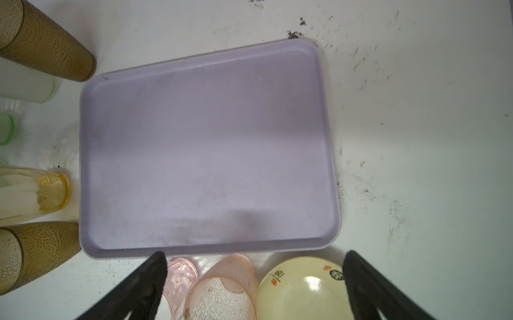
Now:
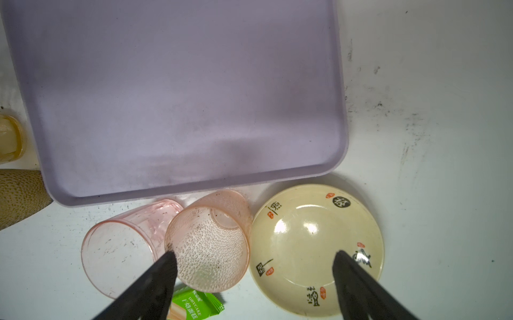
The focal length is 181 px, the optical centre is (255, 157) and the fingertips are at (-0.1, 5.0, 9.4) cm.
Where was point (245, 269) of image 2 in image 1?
out of view
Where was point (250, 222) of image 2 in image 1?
[257, 288]
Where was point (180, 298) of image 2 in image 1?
out of view
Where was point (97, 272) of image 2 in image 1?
out of view
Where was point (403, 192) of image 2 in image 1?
[391, 269]
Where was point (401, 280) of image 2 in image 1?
out of view
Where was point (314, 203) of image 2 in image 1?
[313, 275]
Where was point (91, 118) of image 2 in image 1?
[129, 181]
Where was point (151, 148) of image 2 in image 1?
[175, 211]
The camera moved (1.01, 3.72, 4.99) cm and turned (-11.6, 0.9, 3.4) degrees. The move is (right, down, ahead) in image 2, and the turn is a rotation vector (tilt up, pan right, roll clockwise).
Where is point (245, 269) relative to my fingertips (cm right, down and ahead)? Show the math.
Match in image 1: out of view, so can't triangulate
Depth by eye ≈ 15.1 cm
Right of the camera ≈ -0.9 cm
Down from the camera ≈ 8.8 cm
From the fingertips = (right, down, depth) − fingertips = (-0.9, 8.8, 15.1) − (-0.1, 5.0, 9.4) = (-0.8, 3.8, 5.7) cm
If I closed now, would that point be between the fingertips? no
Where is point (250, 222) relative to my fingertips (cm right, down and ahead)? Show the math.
Match in image 1: (257, 288)
Lens distortion: small, but non-square pixels can throw off triangulation
Depth by eye ≈ 18.2 cm
Right of the camera ≈ -0.5 cm
Down from the camera ≈ 6.2 cm
From the fingertips = (right, down, depth) − fingertips = (-0.5, 6.2, 18.2) − (-0.1, 5.0, 9.4) = (-0.4, 1.2, 8.8) cm
If I closed now, would that point be between the fingertips? no
